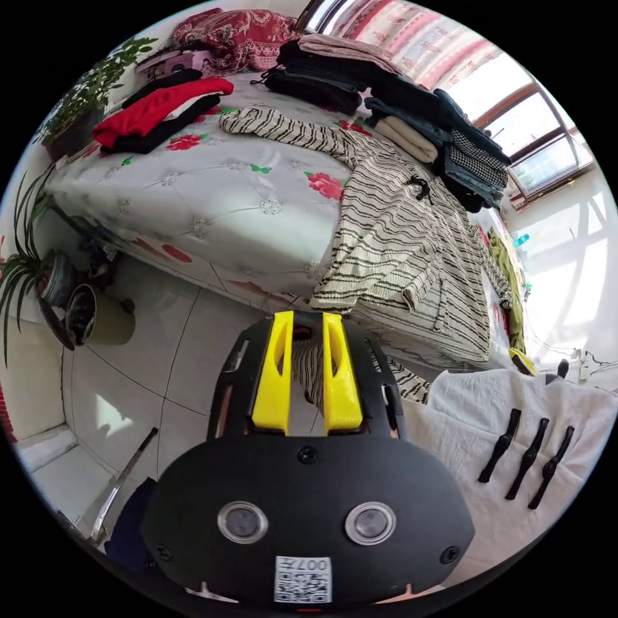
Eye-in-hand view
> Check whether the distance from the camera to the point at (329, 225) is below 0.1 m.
no
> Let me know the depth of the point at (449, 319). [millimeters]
323 mm
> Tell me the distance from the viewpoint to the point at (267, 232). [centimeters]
23.2 cm
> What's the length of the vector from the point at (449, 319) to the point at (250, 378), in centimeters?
40.7 cm
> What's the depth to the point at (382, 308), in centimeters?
29.0 cm
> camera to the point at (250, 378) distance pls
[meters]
0.075 m
